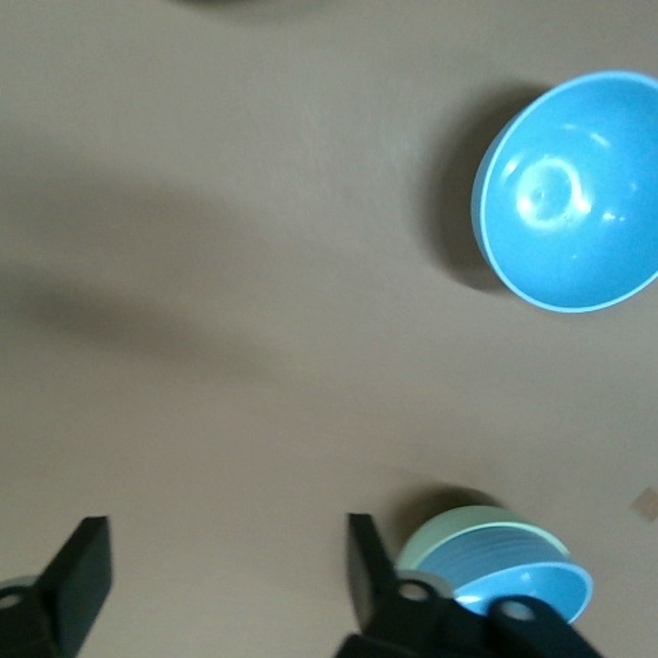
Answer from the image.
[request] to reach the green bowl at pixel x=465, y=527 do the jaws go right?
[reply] yes
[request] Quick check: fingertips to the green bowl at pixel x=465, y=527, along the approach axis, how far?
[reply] Still 0.205 m.
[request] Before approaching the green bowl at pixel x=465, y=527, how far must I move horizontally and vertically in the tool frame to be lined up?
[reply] Move 0.154 m right and 0.093 m down.
